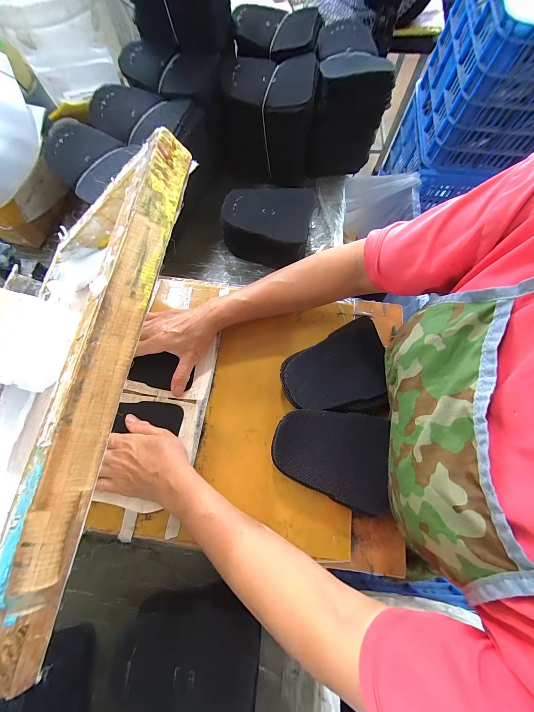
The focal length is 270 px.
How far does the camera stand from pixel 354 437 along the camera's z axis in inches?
13.02

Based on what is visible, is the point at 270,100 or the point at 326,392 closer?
the point at 326,392

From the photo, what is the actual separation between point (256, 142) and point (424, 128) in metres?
0.69

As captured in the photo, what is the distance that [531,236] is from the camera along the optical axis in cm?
18.9

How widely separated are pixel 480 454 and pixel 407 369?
0.326ft

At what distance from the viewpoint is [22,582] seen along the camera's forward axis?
0.435 feet

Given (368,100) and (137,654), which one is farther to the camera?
(368,100)

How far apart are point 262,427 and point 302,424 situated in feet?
0.20

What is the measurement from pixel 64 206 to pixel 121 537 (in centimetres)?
57.0

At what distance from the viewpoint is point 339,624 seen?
0.22m

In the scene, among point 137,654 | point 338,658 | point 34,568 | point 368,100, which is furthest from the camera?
point 368,100

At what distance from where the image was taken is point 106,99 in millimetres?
393

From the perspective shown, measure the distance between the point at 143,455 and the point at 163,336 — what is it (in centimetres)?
14.9

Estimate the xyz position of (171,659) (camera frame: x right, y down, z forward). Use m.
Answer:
(-0.098, 0.312, 0.277)

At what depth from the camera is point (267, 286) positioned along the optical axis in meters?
0.36

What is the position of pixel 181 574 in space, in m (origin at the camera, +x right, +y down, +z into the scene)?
(-0.112, 0.285, 0.352)

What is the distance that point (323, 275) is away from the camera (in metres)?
0.35

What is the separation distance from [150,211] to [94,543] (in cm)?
42.7

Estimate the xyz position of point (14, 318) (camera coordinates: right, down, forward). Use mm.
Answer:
(-277, -41, 295)

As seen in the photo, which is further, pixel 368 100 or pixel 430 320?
pixel 368 100

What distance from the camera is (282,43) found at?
1.458 ft

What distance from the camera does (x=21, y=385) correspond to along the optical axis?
0.960 ft

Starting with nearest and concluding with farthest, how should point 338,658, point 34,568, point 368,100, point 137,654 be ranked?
point 34,568, point 338,658, point 137,654, point 368,100
